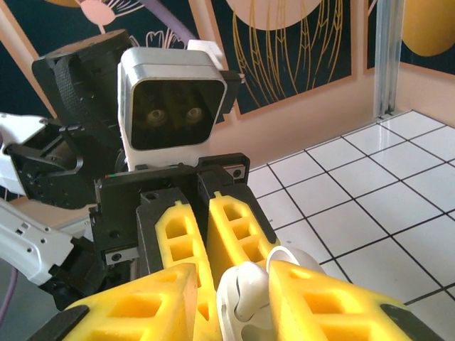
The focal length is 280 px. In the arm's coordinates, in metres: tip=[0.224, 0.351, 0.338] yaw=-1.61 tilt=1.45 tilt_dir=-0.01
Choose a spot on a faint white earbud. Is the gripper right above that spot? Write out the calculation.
Faint white earbud: pixel (252, 276)
Going straight down, the gripper lands at: (237, 285)
Error right in the image ≈ 0.006 m
Error up in the image ≈ 0.001 m
Image right, in the arm's axes = (cos(yaw), sin(yaw)) = (cos(-1.61), sin(-1.61)) = (-0.039, -0.999)
Image up, in the arm's axes = (-sin(yaw), cos(yaw)) = (0.999, -0.039)
Move = error right × image right + error up × image up = 0.006 × (-0.039, -0.999) + 0.001 × (0.999, -0.039) = (0.001, -0.006) m
Target = tip + move = (0.224, 0.351) + (0.001, -0.006) = (0.225, 0.345) m
Length of the move = √(0.001² + (-0.006)²) = 0.006 m
Lined up (within 0.02 m)? 0.006 < 0.02, so yes
